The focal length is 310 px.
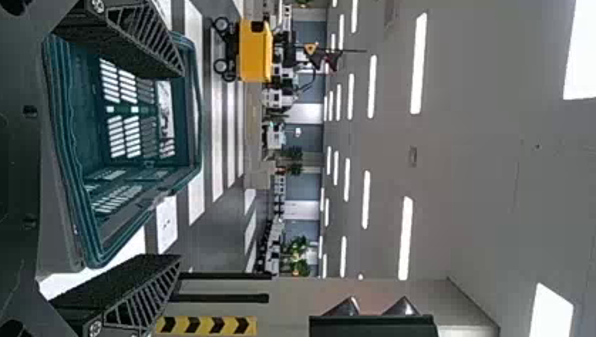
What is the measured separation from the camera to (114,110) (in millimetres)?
475

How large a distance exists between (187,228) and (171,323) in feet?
3.109

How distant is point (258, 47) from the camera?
3.947 meters

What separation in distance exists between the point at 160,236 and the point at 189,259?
2.859 ft

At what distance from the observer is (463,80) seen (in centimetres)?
299.4

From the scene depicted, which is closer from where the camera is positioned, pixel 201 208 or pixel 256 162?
pixel 201 208

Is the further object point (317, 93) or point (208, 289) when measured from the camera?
point (317, 93)

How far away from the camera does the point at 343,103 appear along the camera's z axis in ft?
31.415

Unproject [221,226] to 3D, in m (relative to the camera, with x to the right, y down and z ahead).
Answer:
(-1.144, 0.869, 4.609)

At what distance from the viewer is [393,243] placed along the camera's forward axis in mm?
4871

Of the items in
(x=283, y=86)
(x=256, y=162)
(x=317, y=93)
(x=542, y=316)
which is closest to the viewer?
(x=542, y=316)

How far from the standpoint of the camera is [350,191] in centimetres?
832.2

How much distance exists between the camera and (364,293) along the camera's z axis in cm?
286.6

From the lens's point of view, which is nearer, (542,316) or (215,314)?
(542,316)

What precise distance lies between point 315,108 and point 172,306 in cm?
1134.4

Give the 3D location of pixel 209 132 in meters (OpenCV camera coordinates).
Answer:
(-1.087, -0.441, 3.806)

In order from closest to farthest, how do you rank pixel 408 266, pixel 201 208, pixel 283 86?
pixel 201 208 → pixel 408 266 → pixel 283 86

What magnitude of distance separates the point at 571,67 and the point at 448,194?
1657mm

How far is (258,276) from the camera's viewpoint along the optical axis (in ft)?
9.046

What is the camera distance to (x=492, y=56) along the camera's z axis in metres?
2.552

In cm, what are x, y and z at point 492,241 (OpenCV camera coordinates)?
(159.0, 59.2, 249.7)

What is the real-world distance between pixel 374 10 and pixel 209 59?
4.094 metres

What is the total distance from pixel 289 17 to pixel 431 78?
257.53 inches
